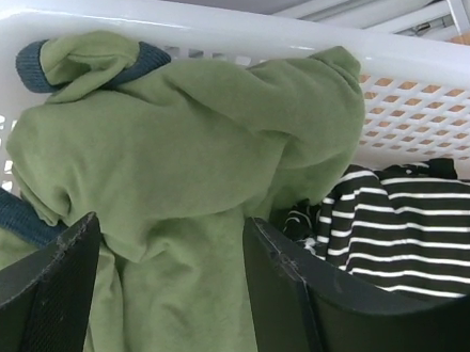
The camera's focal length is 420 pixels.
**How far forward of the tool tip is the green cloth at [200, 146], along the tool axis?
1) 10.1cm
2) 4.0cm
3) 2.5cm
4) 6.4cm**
2

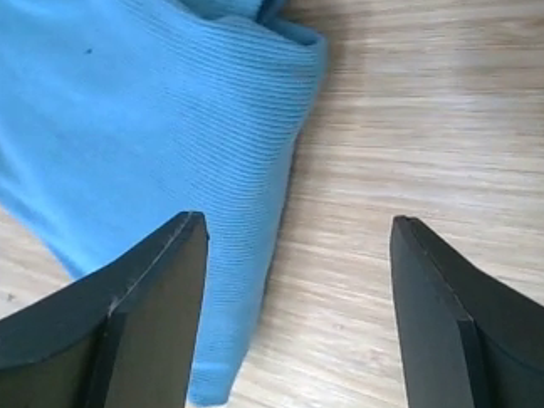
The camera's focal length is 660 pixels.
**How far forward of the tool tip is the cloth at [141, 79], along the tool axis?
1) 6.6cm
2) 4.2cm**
1

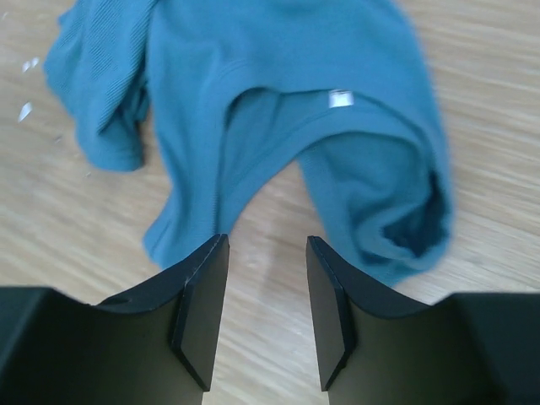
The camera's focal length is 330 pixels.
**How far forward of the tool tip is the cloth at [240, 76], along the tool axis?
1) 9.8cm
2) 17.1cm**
1

